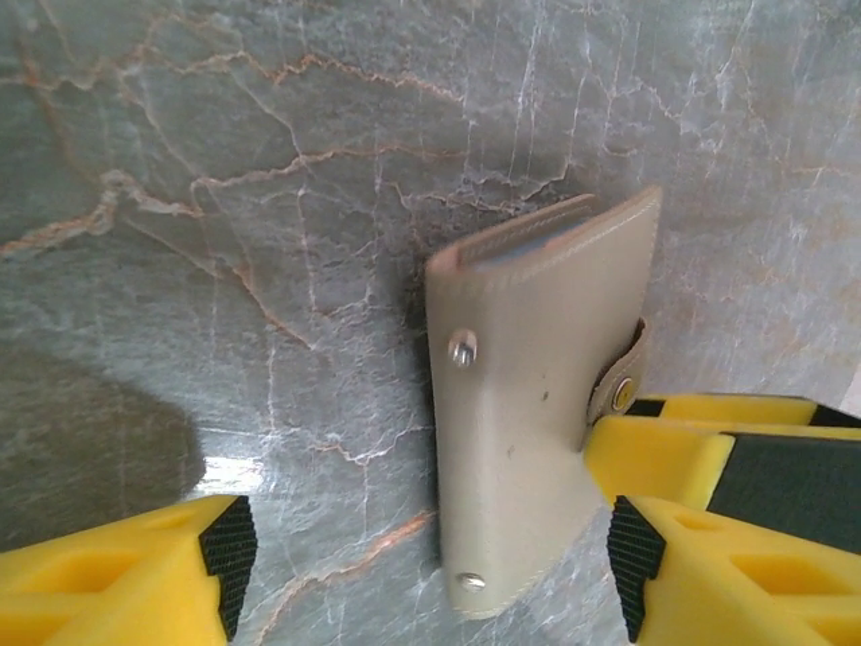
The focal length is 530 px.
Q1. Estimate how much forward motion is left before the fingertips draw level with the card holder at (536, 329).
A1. Approximately 1.3 in

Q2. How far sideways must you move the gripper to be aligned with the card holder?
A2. Right: 0.9 in

